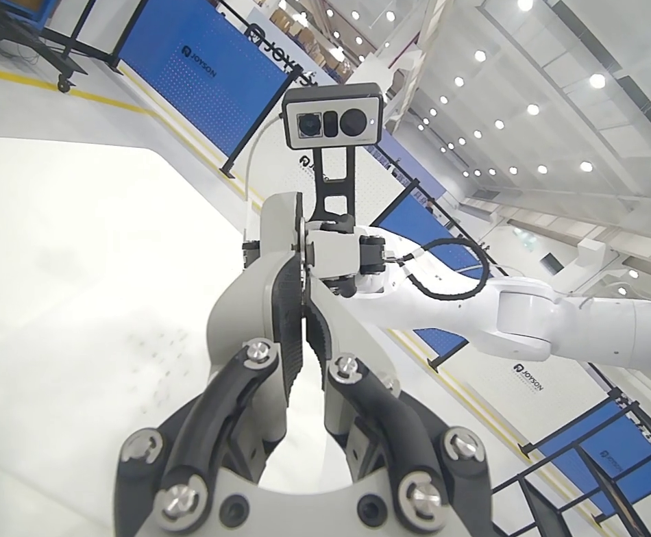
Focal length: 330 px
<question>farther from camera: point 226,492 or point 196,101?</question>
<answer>Point 196,101.</answer>
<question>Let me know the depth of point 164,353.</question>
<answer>Close to 35 centimeters.</answer>
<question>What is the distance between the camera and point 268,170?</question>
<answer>Roughly 321 centimeters.</answer>
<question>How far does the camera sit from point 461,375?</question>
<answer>Roughly 355 centimeters from the viewpoint.</answer>
